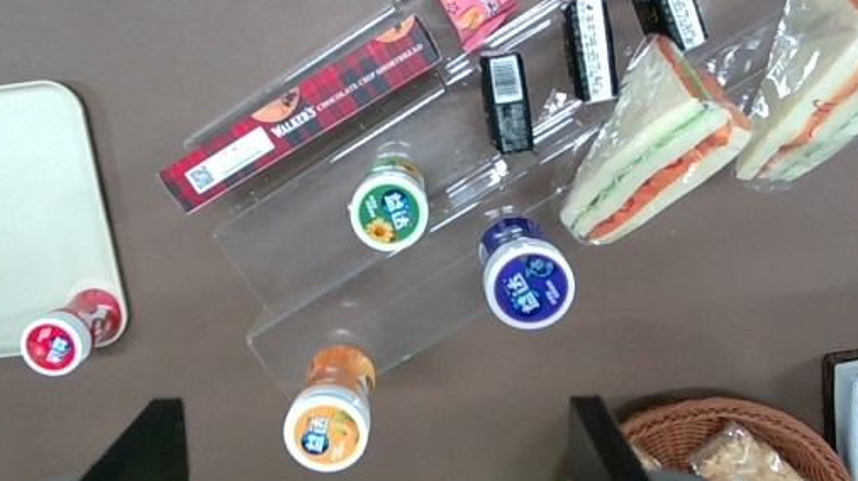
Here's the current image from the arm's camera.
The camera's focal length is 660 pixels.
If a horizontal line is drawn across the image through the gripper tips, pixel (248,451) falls below it.
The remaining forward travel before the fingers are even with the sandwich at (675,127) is 9 inches.
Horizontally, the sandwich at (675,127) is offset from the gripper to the right.
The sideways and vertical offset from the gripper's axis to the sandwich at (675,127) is 6 inches to the right and 2 inches up.
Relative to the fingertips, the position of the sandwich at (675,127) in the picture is higher.
